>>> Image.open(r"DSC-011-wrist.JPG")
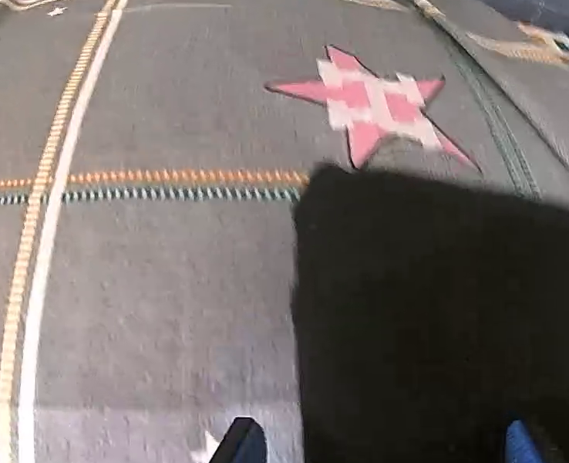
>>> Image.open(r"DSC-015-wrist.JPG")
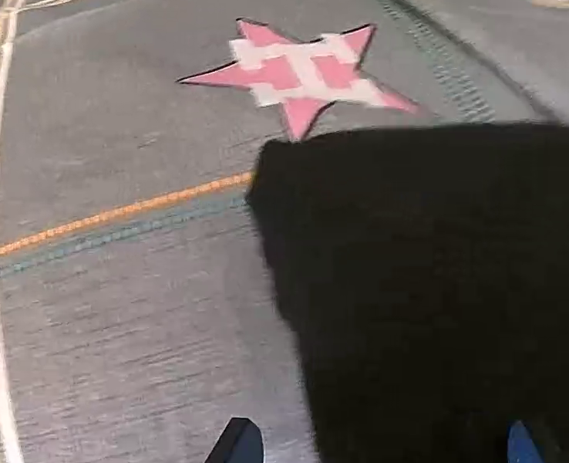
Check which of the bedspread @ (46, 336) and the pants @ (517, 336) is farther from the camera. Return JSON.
{"result": "bedspread"}
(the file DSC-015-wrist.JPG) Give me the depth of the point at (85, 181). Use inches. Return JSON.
{"result_in": 7.4}
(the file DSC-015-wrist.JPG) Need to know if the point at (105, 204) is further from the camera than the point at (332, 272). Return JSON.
{"result": true}
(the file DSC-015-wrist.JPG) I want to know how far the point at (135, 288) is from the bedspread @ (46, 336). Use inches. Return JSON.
{"result_in": 1.5}
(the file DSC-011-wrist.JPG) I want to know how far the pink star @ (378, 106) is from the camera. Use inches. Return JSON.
{"result_in": 9.4}
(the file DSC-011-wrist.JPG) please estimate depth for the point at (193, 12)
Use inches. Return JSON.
{"result_in": 11.6}
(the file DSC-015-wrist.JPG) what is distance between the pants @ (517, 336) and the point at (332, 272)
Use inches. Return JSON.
{"result_in": 2.5}
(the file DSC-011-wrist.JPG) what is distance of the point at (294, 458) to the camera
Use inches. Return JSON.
{"result_in": 5.6}
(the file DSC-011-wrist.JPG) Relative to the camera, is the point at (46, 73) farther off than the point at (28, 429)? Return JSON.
{"result": true}
